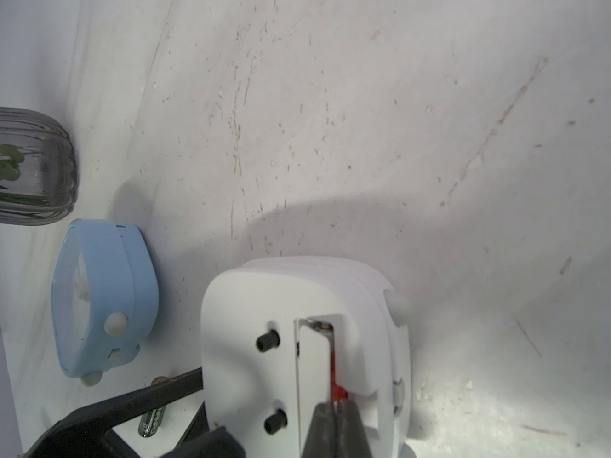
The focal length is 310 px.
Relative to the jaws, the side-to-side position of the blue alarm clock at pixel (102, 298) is fourteen centimetres left.
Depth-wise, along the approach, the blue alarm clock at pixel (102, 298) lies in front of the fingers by nine centimetres.
